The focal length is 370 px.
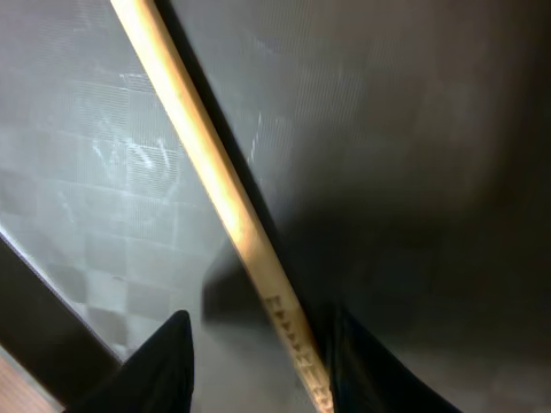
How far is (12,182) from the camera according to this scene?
9.4 cm

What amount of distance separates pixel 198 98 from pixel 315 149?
0.028 meters

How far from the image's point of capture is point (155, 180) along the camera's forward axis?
9.1 cm

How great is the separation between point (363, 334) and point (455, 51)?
0.196ft

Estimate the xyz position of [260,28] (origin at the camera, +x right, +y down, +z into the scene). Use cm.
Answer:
(-0.3, -3.7, 7.7)

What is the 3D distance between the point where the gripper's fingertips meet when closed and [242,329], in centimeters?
0.9

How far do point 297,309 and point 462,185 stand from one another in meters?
0.048

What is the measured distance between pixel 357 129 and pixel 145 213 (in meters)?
0.056

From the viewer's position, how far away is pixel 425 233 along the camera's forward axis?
0.088 meters

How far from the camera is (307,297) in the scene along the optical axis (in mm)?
98

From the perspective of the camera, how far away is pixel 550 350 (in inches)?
3.78

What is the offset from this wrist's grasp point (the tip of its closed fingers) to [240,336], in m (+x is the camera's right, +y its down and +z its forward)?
(-0.004, 0.002, 0.009)

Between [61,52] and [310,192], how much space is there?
2.59 inches

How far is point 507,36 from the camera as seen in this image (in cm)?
7.4

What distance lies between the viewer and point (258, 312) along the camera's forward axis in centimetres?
10.1

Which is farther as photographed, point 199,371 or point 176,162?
point 199,371

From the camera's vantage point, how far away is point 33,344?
106 millimetres

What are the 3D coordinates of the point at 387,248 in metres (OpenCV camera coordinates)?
(0.027, 0.010, 0.091)

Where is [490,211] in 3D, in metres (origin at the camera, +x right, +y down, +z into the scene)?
(0.048, 0.001, 0.085)

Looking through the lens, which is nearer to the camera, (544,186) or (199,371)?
(544,186)

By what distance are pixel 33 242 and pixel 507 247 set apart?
12.1 cm

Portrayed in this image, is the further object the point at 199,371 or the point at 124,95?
the point at 199,371

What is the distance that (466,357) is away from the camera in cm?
9.9

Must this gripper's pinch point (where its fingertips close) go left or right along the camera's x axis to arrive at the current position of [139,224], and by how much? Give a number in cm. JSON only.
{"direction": "left", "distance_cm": 3.0}
